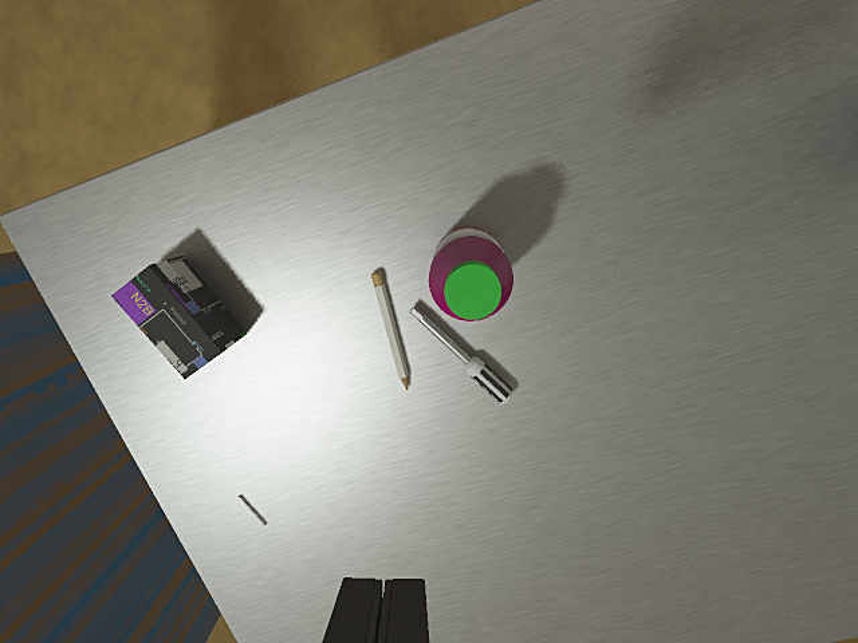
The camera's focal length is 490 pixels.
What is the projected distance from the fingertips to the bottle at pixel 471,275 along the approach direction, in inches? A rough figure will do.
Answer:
Something like 6in.
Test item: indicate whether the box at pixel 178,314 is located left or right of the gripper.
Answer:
Left, no doubt.
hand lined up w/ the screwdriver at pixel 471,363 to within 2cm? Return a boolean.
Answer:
False
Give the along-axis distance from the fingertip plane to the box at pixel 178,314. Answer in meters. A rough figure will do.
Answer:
I'd say 0.23m.
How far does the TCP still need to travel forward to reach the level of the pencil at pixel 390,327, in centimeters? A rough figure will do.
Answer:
Close to 26cm.
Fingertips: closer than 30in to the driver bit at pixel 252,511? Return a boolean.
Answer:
True
